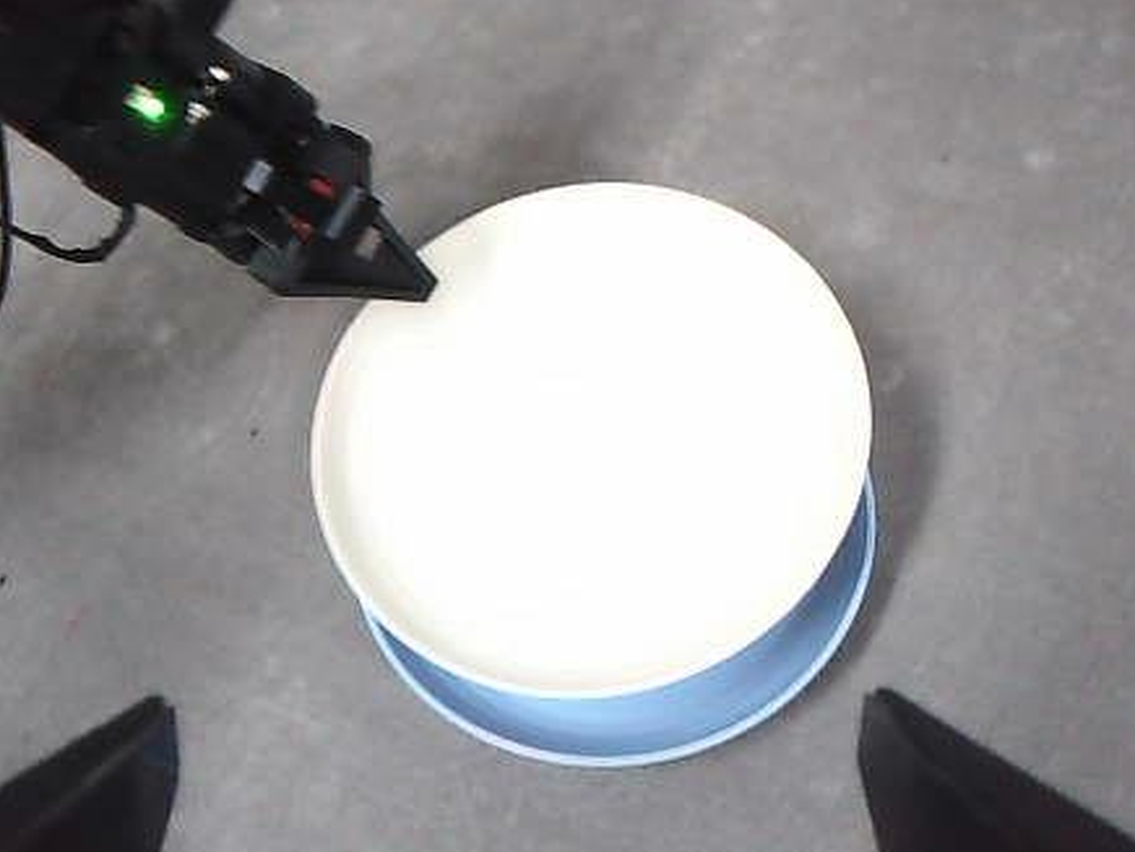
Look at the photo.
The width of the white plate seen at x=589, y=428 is 20.2 cm.
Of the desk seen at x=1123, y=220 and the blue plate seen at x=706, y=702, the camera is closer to the blue plate.
